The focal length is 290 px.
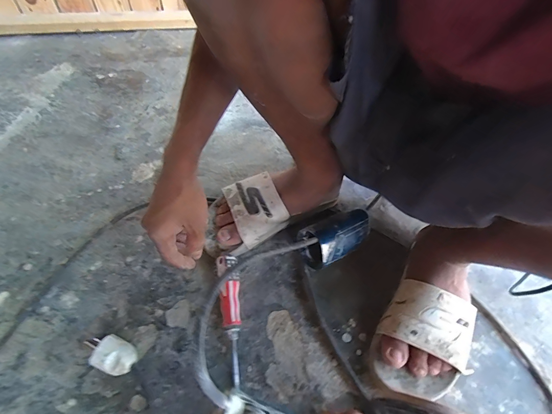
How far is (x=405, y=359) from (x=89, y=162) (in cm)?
60.7

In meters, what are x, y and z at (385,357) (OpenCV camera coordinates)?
(0.134, 0.184, 0.356)

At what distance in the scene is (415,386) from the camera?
0.348 metres

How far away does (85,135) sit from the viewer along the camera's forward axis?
0.594 m

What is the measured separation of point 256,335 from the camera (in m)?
0.386

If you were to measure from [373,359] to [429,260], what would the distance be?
14.7cm

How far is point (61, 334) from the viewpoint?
371 mm

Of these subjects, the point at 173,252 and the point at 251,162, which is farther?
the point at 251,162

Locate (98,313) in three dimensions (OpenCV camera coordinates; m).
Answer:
(-0.238, 0.143, 0.391)

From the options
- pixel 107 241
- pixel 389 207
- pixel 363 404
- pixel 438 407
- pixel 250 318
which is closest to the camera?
pixel 438 407

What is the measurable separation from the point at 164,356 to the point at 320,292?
223mm

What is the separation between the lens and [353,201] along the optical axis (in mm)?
531

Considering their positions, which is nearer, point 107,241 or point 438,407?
point 438,407

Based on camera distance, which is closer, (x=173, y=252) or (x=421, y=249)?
(x=173, y=252)

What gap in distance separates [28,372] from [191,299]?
19.7 cm

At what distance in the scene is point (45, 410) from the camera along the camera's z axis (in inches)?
12.80

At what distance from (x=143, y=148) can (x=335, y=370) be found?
51.0 cm

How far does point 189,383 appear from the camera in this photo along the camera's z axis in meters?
0.351

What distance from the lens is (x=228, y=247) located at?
0.444 meters

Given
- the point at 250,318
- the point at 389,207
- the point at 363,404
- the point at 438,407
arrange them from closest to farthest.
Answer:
the point at 438,407 < the point at 363,404 < the point at 250,318 < the point at 389,207

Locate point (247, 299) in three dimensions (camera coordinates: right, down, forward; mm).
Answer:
(-41, 132, 416)

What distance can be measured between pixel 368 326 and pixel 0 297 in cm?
50.5

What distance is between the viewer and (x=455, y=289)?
0.371 m
